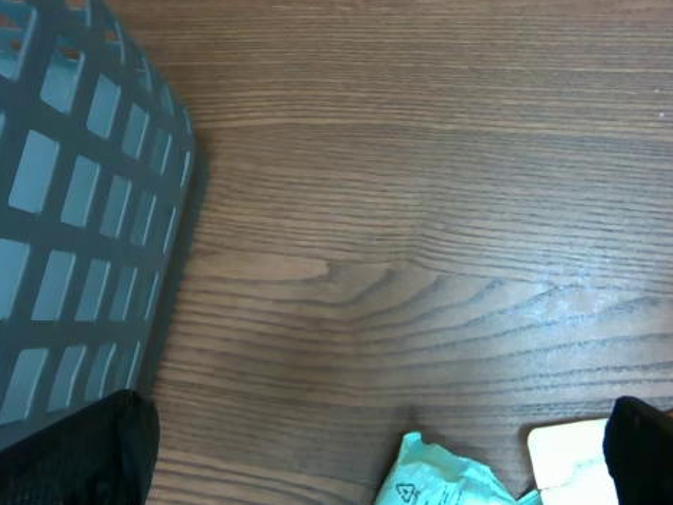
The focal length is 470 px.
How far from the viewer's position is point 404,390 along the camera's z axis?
26.2 cm

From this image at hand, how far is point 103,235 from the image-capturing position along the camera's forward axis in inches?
8.05

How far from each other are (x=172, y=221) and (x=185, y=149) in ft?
0.131

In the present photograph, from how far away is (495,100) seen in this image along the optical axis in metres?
0.280

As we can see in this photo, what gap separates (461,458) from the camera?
0.798ft

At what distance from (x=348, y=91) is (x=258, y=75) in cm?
6.3

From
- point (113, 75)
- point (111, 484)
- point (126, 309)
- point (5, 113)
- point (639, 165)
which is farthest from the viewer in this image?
point (639, 165)

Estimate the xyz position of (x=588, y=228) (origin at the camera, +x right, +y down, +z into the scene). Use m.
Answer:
(0.144, -0.014, 0.255)

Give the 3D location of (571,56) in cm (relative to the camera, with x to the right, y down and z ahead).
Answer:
(14.4, -12.0, 27.4)

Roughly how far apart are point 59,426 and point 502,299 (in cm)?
22.8

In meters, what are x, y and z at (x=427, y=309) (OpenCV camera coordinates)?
(0.053, 0.033, 0.267)

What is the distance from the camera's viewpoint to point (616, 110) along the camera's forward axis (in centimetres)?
26.3

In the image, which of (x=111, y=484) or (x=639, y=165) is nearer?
(x=111, y=484)

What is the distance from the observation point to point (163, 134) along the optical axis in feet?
0.785

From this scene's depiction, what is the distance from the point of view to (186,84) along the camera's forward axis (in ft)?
1.075

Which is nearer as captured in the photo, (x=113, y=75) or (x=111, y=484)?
(x=111, y=484)

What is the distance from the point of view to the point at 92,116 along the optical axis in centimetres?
18.8

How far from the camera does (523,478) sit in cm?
24.1

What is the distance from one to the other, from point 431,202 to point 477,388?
0.361 feet

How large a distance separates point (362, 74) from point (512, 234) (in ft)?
0.459

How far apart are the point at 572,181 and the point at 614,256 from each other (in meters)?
0.049

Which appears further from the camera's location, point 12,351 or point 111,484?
point 12,351

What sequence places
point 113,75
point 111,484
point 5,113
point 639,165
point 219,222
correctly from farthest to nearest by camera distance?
point 219,222 > point 639,165 > point 113,75 > point 5,113 > point 111,484
